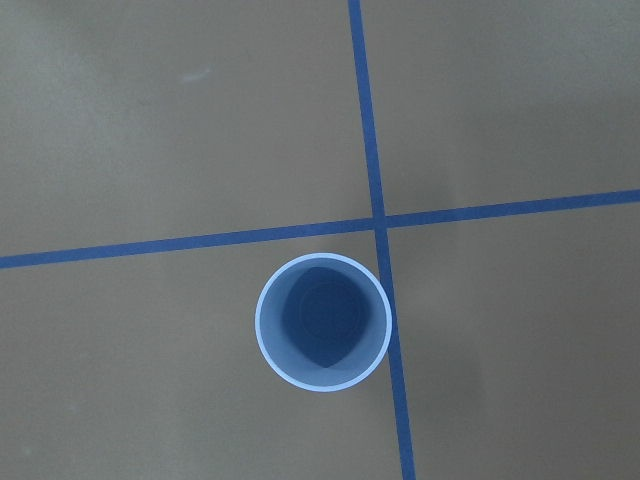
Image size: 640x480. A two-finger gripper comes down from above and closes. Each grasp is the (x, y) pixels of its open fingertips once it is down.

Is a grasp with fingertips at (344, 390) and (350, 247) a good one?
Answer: Yes

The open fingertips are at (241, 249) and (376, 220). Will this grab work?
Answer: No

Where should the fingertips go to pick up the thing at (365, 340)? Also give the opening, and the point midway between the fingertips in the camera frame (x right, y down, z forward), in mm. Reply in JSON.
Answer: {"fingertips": [[253, 316], [391, 289]], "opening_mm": 90, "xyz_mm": [1, 38, 298]}

